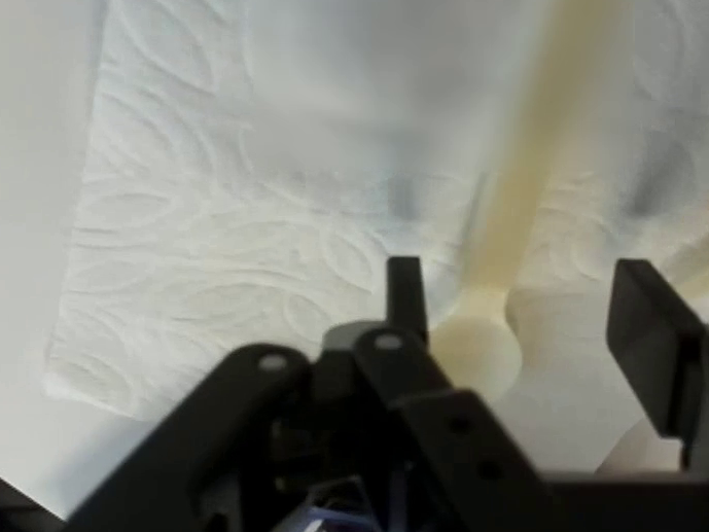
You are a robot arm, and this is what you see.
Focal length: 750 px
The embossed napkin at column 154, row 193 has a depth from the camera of 15.5 cm.
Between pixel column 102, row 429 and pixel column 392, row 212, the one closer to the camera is pixel column 392, row 212.
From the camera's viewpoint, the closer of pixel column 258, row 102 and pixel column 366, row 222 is pixel column 258, row 102.
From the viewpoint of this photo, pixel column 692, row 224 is 16.1 cm away.
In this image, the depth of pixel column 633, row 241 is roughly 16.6 cm.
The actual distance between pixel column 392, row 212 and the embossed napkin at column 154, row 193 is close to 4.9 cm.
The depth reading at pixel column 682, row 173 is 14.8 cm.
